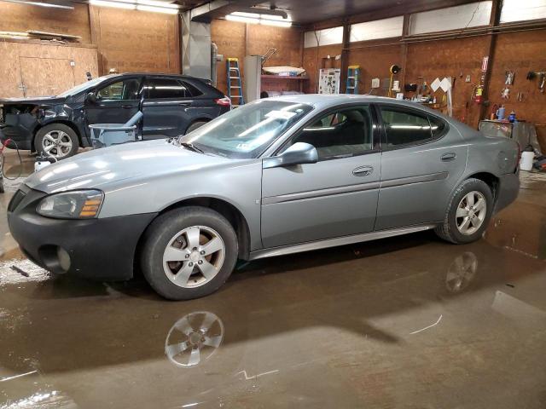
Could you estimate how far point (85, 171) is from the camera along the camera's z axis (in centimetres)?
287

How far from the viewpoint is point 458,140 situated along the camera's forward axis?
12.6ft

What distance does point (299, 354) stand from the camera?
2.37 metres

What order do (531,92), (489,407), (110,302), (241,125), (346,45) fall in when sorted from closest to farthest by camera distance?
(489,407) < (110,302) < (241,125) < (531,92) < (346,45)

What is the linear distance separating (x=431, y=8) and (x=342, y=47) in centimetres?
352

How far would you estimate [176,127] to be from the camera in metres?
7.96

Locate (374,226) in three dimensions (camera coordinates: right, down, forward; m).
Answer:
(0.81, 0.17, 3.50)

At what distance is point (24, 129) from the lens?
7.17 meters

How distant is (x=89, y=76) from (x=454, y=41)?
9.02m

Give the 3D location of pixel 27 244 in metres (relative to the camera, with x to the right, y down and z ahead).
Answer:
(-1.50, 0.25, 2.69)

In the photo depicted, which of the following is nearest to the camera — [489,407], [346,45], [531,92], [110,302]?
[489,407]

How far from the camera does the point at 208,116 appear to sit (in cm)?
831

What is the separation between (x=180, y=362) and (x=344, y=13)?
1340 cm

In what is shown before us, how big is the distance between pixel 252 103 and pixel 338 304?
197cm

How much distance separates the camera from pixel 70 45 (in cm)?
1110

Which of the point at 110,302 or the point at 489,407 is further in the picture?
the point at 110,302

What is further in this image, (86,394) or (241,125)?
(241,125)

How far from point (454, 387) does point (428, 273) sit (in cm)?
144

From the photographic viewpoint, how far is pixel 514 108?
32.0ft

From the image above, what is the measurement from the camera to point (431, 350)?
245cm

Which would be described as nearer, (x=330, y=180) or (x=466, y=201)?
(x=330, y=180)

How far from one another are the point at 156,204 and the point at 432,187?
7.49ft

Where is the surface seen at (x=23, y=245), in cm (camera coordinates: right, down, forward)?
(-156, 26, 273)
